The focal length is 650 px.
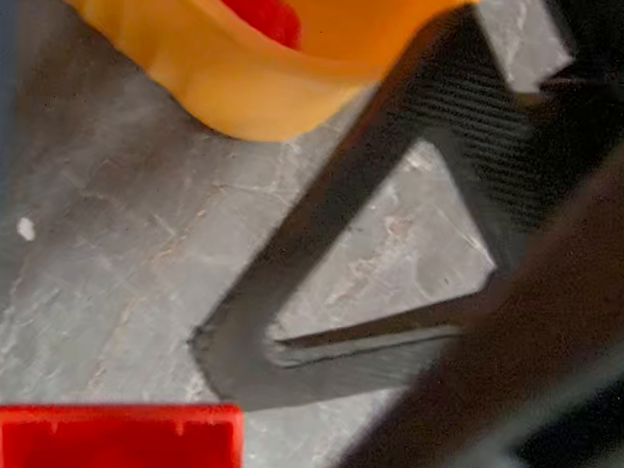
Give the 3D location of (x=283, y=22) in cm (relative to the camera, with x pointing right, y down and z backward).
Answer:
(-1.3, -7.1, -24.4)

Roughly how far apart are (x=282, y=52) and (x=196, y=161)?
67 mm

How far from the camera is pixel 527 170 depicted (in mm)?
133

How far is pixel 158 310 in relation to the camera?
0.707 feet

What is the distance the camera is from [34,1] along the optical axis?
8.99 inches

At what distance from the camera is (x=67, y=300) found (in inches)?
7.95

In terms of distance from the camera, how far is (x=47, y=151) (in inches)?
8.41

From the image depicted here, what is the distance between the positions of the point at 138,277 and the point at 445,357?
0.552 feet

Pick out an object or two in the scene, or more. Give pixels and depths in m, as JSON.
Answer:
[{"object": "orange-yellow plastic tub", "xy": [200, 80], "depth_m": 0.214}]

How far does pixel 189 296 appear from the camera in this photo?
222 mm

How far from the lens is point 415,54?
0.420 ft

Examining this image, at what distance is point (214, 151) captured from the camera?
0.244 metres

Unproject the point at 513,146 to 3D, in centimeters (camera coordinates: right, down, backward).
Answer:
(3.3, -1.4, -13.2)

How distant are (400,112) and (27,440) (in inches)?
3.27
